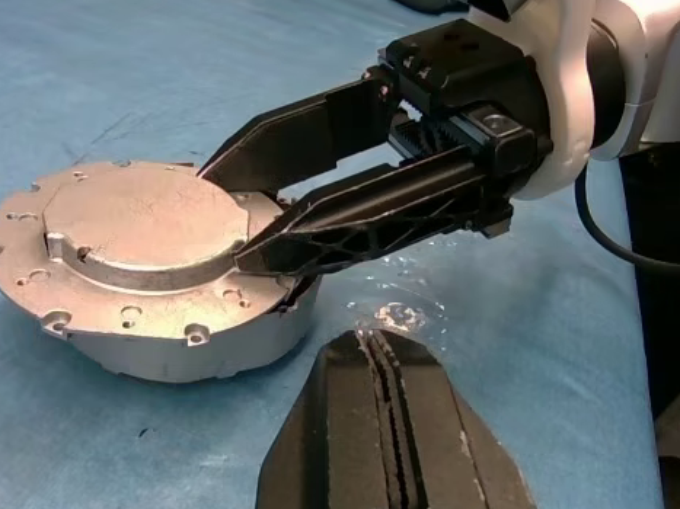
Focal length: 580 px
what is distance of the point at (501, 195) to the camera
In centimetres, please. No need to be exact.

Around 18 cm

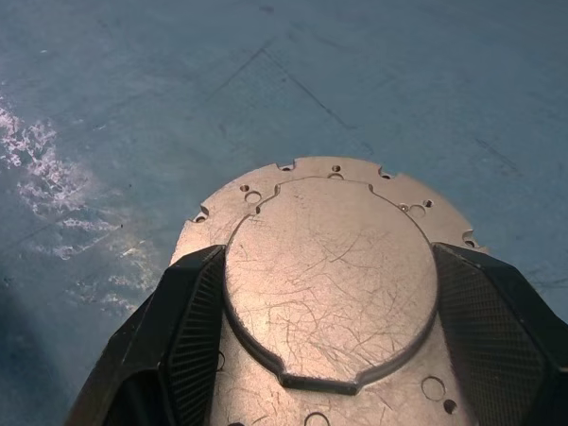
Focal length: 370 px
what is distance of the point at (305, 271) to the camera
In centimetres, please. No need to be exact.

Around 9 cm

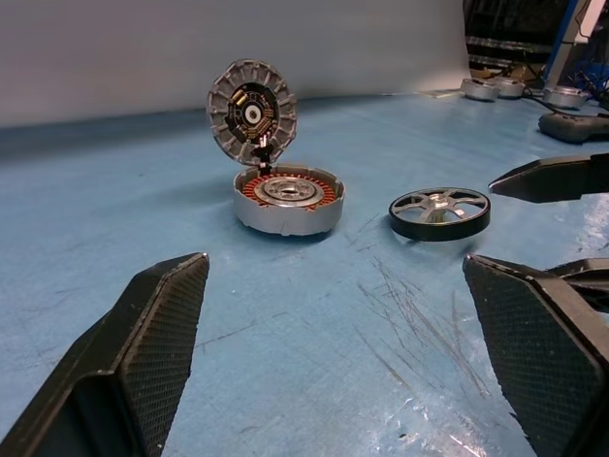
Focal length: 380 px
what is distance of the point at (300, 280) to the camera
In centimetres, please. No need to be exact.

Around 26 cm

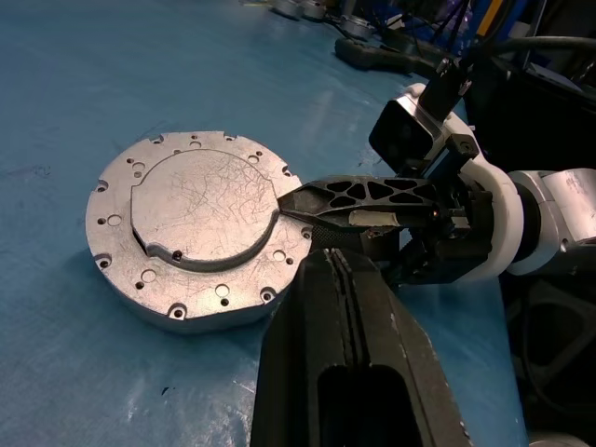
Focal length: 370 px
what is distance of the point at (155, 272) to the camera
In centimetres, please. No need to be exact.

Around 14 cm

